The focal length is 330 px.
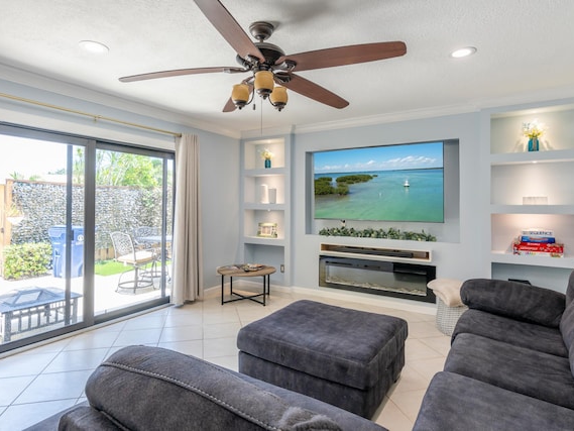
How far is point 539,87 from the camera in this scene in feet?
10.8

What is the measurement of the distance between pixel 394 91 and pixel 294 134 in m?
1.86

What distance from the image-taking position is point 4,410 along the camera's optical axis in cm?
210

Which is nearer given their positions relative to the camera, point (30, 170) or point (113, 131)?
point (30, 170)

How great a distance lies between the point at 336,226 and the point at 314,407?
12.1ft

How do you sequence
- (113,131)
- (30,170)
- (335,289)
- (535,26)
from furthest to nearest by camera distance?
(335,289) > (113,131) > (30,170) > (535,26)

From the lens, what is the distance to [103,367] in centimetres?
71

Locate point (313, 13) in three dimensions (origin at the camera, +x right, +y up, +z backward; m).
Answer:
(0.16, 1.23, -2.02)

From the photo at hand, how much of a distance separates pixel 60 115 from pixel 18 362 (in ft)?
7.32

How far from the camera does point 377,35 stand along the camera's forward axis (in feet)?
7.56

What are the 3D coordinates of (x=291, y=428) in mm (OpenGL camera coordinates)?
(5, -300, -465)

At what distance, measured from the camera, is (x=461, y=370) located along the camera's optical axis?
1.66 metres

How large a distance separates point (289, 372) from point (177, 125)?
3.43m

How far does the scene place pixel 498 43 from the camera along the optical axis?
2402 millimetres

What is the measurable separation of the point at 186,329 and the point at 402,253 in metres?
2.71

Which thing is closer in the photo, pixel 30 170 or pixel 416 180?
pixel 30 170

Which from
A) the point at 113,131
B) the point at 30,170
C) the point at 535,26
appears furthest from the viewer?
the point at 113,131

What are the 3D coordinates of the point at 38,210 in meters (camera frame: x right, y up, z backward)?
(-2.36, 0.05, -3.09)

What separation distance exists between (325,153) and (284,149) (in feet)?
2.12

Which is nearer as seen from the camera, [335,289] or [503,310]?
[503,310]

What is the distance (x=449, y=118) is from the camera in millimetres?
3932

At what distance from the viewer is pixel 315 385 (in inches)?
80.1

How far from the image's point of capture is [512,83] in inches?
125
